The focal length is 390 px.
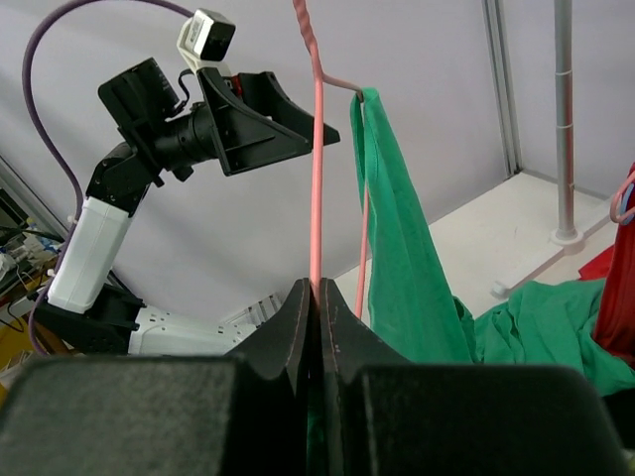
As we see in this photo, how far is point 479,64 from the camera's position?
0.907m

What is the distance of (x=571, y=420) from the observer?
0.031 metres

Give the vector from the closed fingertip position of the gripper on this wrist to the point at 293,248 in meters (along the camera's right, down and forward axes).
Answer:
(-0.061, -0.004, 0.802)

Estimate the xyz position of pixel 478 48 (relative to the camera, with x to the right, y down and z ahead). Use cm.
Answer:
(37.1, -45.1, 88.8)

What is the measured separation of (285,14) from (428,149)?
0.453 meters

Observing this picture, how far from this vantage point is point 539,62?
0.826 meters

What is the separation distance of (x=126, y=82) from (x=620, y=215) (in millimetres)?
481

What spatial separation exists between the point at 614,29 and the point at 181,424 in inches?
35.57

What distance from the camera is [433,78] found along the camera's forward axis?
0.885 m

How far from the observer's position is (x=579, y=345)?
505 mm

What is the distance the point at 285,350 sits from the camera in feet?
0.266

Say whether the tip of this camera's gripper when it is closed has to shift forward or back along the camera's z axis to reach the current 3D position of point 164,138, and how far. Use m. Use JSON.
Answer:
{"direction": "forward", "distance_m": 0.259}

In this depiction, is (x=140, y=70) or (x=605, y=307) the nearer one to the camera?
(x=140, y=70)

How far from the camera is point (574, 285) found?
59.1cm

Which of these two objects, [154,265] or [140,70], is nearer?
[140,70]

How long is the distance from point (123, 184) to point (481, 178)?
2.996 feet

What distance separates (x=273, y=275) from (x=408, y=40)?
0.617 metres

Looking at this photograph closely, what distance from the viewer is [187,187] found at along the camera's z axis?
80.9 centimetres

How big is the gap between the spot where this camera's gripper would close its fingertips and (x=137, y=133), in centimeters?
34.2

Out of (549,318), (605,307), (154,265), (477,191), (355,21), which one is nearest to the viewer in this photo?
(605,307)

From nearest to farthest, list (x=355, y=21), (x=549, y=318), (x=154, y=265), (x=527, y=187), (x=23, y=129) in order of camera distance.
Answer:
(x=549, y=318) → (x=23, y=129) → (x=355, y=21) → (x=154, y=265) → (x=527, y=187)

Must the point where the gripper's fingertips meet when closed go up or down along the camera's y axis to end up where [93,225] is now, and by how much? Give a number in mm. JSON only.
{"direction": "up", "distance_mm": 38}

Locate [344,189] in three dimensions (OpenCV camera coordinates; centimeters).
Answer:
(6.3, -12.7, 92.9)

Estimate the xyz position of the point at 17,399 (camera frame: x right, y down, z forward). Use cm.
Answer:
(-2.5, 1.3, 3.2)

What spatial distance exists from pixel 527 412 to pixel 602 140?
0.961 m

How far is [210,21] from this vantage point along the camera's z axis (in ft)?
1.207
